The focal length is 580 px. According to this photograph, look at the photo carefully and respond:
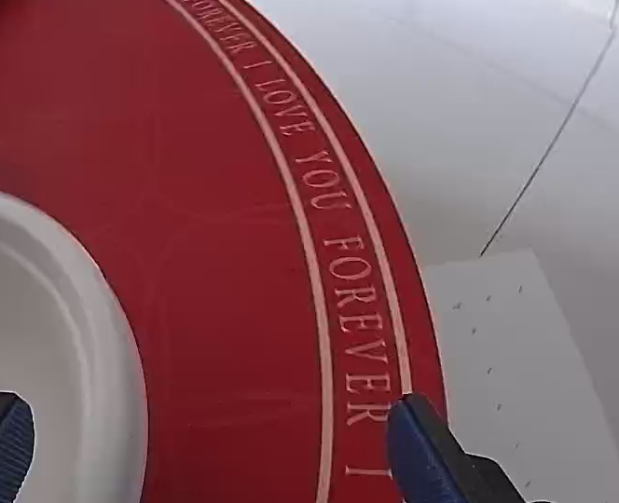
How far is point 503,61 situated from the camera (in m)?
1.018

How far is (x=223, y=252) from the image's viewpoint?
0.183 metres

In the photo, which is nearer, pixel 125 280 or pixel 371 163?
pixel 125 280

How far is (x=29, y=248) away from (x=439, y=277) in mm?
400

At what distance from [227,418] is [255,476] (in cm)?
1.8

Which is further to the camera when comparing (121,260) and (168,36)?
(168,36)

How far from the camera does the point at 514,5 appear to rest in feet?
3.813

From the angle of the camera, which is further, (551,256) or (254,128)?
(551,256)

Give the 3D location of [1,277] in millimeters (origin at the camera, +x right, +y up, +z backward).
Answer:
(-76, -7, -129)

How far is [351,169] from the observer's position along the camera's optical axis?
0.209 meters

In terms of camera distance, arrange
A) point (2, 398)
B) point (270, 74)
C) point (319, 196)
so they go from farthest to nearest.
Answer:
point (270, 74), point (319, 196), point (2, 398)

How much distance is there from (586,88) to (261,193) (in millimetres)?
1006

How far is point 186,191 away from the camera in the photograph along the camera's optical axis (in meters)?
0.199

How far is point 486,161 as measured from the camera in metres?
0.838

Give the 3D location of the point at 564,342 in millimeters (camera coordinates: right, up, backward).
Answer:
(216, -74, -447)

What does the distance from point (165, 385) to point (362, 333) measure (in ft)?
0.193

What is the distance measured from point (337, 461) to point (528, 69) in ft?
3.395

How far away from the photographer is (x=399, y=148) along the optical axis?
0.846 metres

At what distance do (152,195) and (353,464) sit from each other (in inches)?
4.52

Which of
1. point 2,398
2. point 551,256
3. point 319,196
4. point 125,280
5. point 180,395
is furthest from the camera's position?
point 551,256

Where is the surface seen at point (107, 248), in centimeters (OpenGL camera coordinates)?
(-6.6, 0.1, -18.2)

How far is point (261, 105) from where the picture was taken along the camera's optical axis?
9.04 inches

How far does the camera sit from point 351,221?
0.194 m
